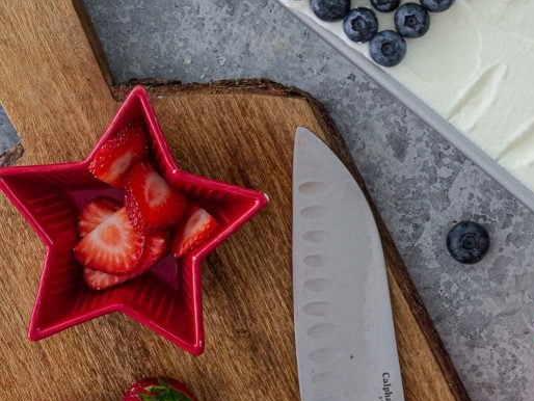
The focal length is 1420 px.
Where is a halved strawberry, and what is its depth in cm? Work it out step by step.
Location: (152, 198)
Edges: (131, 168), (174, 225)
Apparent size = √((174 − 131)² + (225 − 168)²) = 71 px
Physical size ≈ 3.0 cm
Depth = focal length × physical size / apparent size = 1420 × 3.0 / 71 = 60.0 cm
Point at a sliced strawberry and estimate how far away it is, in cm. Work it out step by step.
Location: (112, 245)
Edges: (77, 259), (142, 233)
Apparent size = √((142 − 77)² + (259 − 233)²) = 70 px
Physical size ≈ 3.0 cm
Depth = focal length × physical size / apparent size = 1420 × 3.0 / 70 = 60.9 cm
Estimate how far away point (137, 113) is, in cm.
60.4
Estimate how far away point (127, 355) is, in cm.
63.5
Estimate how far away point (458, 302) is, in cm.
66.0
